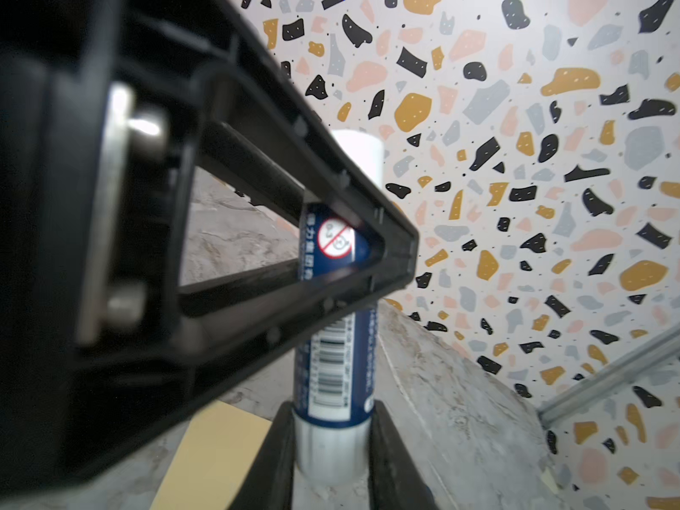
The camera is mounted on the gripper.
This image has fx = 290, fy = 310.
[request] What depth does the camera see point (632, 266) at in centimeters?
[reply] 52.8 cm
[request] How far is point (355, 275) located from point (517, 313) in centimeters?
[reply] 67.1 cm
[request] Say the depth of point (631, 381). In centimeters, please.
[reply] 58.0 cm
